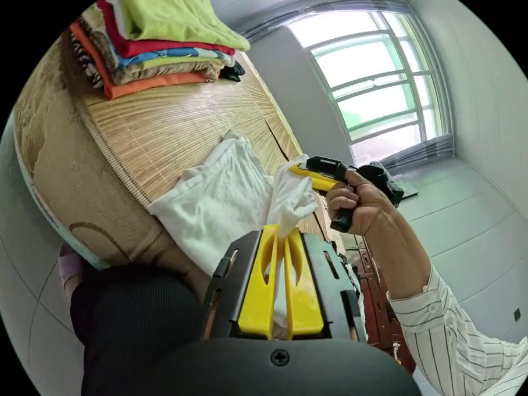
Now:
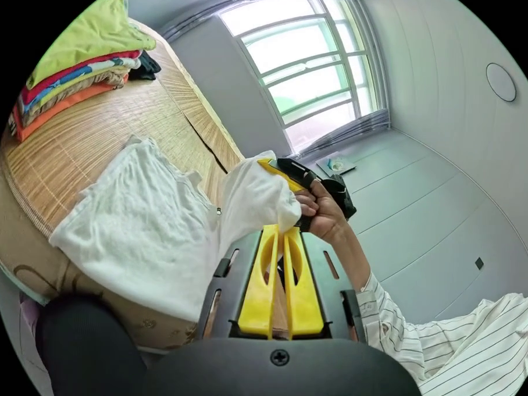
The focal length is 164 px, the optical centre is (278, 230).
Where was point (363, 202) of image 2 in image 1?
[421, 231]
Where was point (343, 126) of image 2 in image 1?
[409, 148]
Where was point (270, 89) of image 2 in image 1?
[339, 104]
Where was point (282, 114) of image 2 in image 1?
[350, 130]
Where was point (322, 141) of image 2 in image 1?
[387, 162]
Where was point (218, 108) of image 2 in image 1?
[288, 117]
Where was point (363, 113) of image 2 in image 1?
[428, 136]
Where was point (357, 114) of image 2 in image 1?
[423, 138]
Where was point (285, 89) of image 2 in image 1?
[353, 105]
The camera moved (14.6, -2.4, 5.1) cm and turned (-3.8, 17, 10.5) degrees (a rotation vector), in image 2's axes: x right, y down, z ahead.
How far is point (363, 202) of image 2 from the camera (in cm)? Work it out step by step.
In image 1: (421, 231)
Lens distortion: too large to triangulate
Depth ≈ 362.6 cm
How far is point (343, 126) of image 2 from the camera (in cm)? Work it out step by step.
In image 1: (409, 148)
Lens distortion: too large to triangulate
Depth ≈ 440.4 cm
